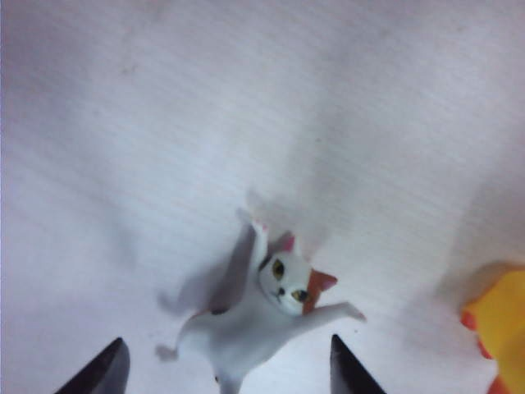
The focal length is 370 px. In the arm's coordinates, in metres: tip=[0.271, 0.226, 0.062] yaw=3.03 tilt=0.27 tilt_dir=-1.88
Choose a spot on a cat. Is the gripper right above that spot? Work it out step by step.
Cat: at (227, 373)
Going straight down, the gripper lands at: (237, 283)
Offset right in the image ~ -0.003 m
Offset up in the image ~ -0.022 m
Image right, in the arm's axes = (cos(yaw), sin(yaw)) = (cos(3.03), sin(3.03)) = (-0.994, 0.111)
Image up, in the arm's axes = (-sin(yaw), cos(yaw)) = (-0.111, -0.994)
Move = offset right * image right + offset up * image up = -0.003 * (-0.994, 0.111) + (-0.022) * (-0.111, -0.994) = (0.005, 0.022) m
New position = tip + move = (0.271, 0.226) + (0.005, 0.022) = (0.276, 0.248) m
Distance to move = sqrt(0.005**2 + 0.022**2) = 0.023 m
Lined up (within 0.02 m)? 0.023 >= 0.02, so no
